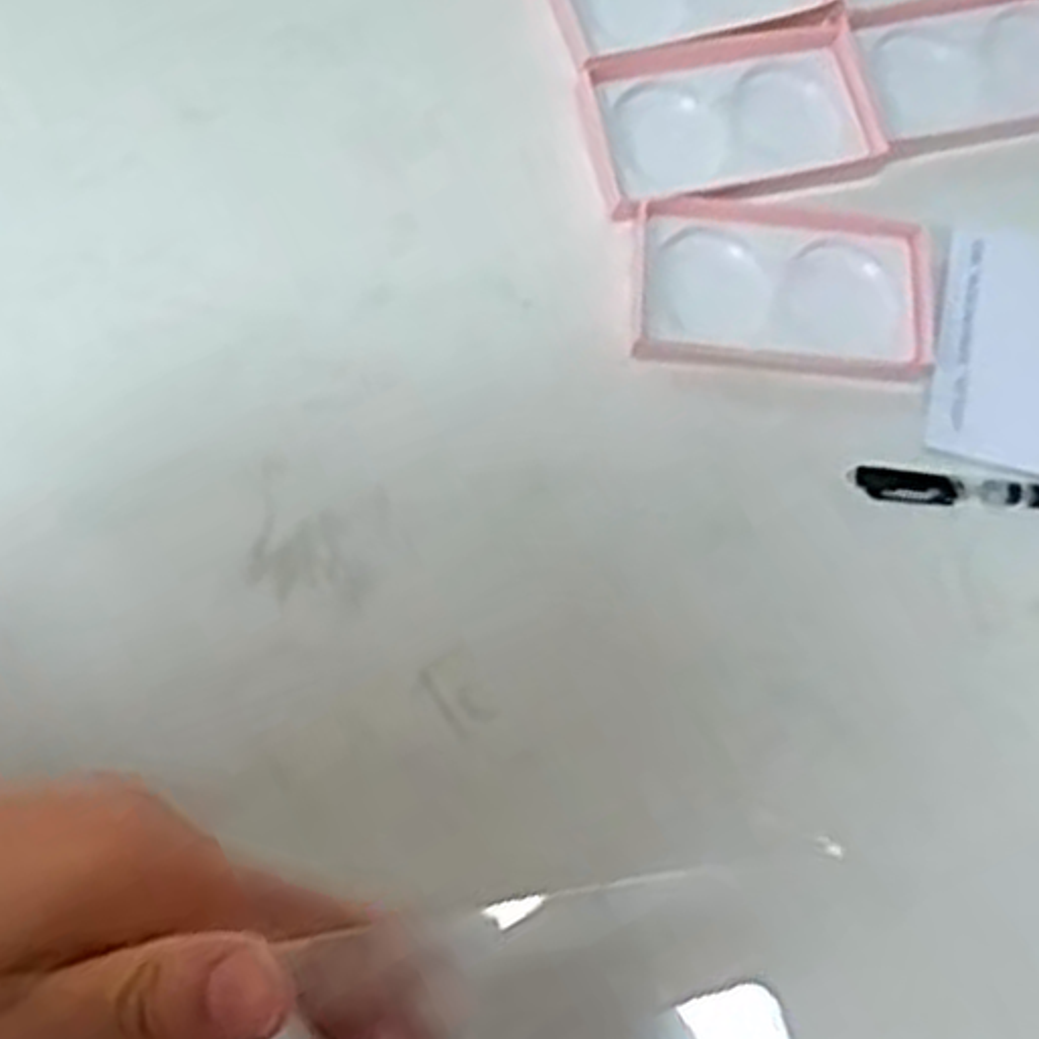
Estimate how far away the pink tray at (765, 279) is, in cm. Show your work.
Opposite edges: (634, 275), (933, 302)
Real size ~ 15.0 cm
Size in the image = sqrt((933 - 634)**2 + (302 - 275)**2) = 300 px
Focal length ~ 1450 px
Distance from the camera = focal length * real size / size in the image = 1450 * 15.0 / 300 = 72.5 cm
